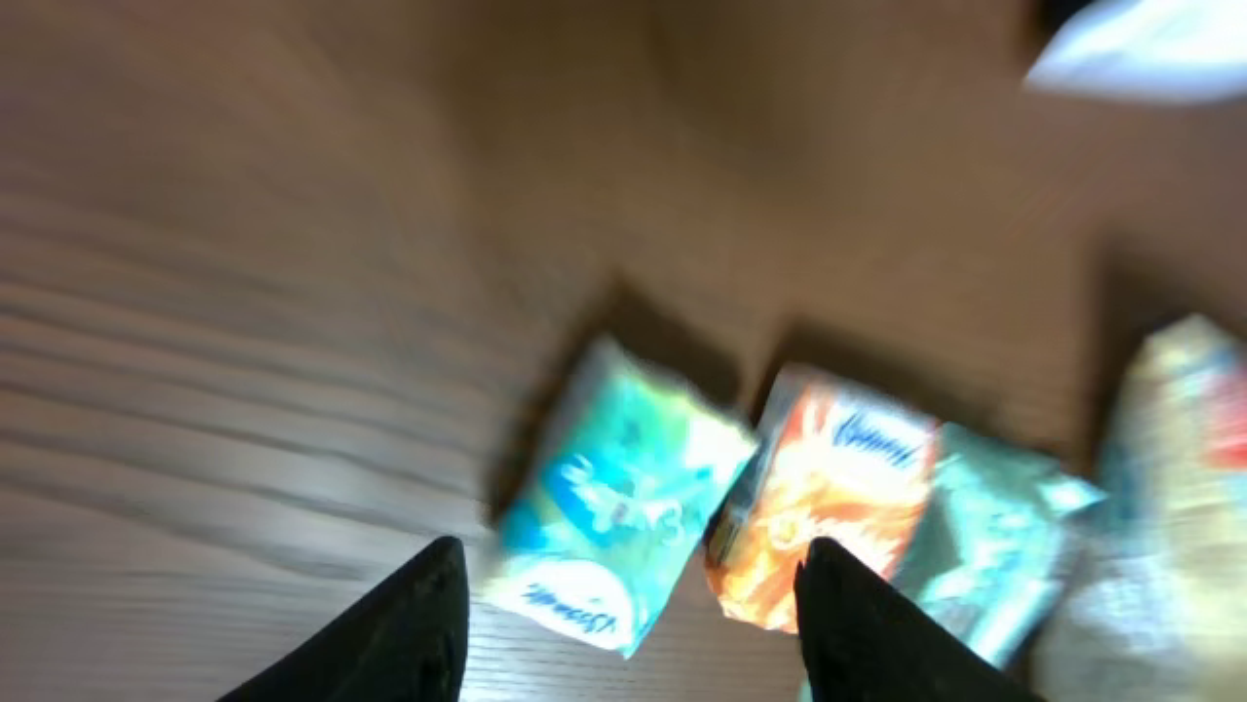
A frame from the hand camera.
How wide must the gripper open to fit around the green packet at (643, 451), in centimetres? The estimated width of the green packet at (643, 451) is 5.0 centimetres.
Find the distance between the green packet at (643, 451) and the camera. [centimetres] From the viewpoint of this photo, the green packet at (643, 451) is 16.8 centimetres away.
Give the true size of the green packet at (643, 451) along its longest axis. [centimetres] Measured end to end, the green packet at (643, 451) is approximately 7.7 centimetres.
